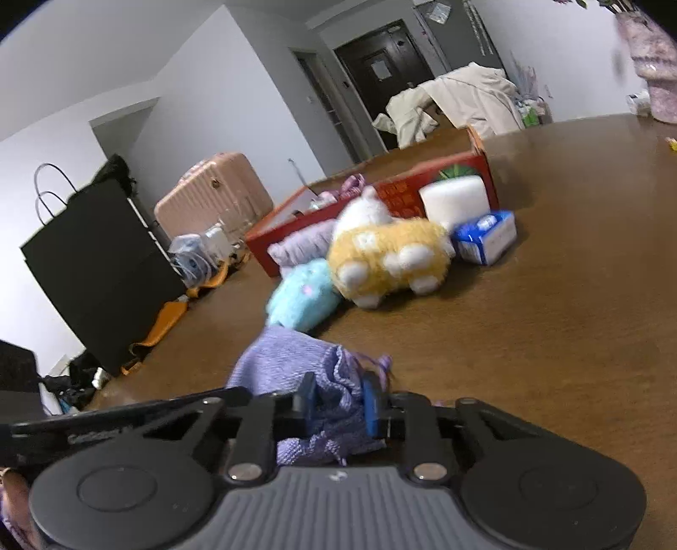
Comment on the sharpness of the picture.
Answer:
Somewhat soft, with little fine detail
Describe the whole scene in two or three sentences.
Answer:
The view looks across a brown table in a room with white walls, with a black gripper at the bottom of the frame. A purple cloth lies just beyond the gripper, and behind it are a yellow and white plush toy, a light blue soft item, a white cylinder, a small blue and white box and an open red box. In the background are a pink suitcase, a black bag with handles, a dark door and some pale fabric.
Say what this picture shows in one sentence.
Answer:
A black gripper faces a purple cloth on a brown tabletop, with soft toys, a red box and other items further back.
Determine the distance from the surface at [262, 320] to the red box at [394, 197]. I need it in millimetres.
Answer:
around 197 mm
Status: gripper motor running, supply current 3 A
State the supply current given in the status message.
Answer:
The supply current is 3 A.
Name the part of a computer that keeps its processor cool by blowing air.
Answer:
The cooling fan
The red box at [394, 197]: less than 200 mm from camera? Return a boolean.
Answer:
false
